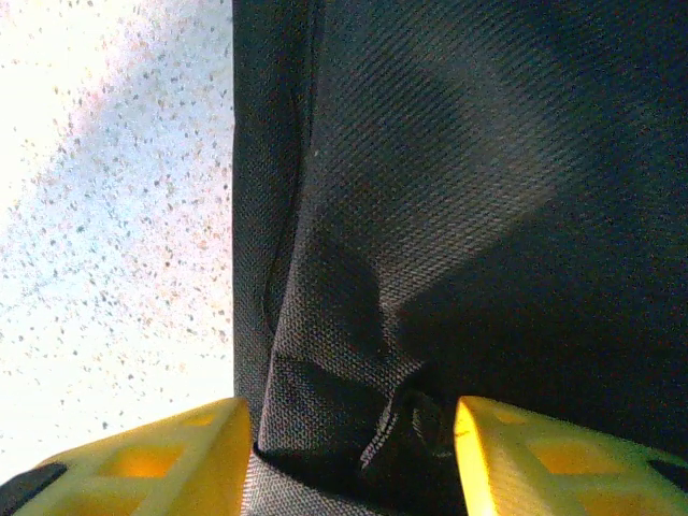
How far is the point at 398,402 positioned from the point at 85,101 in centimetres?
21.2

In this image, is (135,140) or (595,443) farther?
(135,140)

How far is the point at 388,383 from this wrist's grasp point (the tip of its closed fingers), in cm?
1.5

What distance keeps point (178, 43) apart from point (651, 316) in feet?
0.692

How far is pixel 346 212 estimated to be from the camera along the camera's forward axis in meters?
0.105

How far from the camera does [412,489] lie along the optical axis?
0.101 m

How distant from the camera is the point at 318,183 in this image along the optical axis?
10.9 centimetres

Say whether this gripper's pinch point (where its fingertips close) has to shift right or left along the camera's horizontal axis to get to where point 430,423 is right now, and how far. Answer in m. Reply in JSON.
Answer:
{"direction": "right", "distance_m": 0.019}

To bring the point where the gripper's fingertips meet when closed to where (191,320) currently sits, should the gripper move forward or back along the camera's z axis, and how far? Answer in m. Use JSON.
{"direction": "forward", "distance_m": 0.097}

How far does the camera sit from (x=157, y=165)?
19.6cm

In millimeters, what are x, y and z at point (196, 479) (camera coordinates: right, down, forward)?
(-23, 33, 64)

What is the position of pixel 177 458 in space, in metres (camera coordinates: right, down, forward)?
(-0.028, 0.032, 0.069)

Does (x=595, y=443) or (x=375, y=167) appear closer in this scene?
(x=595, y=443)

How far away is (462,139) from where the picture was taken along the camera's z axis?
0.316 feet

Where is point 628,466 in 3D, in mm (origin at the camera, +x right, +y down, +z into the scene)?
(42, 30, 61)

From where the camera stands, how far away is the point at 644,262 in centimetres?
8.9

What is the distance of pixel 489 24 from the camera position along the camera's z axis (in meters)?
0.093

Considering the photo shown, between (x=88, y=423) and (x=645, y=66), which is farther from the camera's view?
(x=88, y=423)

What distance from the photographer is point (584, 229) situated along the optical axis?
0.091 meters

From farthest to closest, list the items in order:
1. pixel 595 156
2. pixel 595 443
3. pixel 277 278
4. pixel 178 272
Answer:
pixel 178 272
pixel 277 278
pixel 595 156
pixel 595 443

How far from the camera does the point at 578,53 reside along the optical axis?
3.51 inches

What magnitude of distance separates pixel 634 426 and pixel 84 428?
0.228 m

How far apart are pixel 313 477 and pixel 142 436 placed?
4.8 cm

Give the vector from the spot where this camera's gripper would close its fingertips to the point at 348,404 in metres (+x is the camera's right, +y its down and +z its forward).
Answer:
(-0.001, 0.001, 0.012)

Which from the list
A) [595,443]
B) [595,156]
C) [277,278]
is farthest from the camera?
[277,278]

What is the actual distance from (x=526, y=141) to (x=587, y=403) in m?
0.062

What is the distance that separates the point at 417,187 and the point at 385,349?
0.040 m
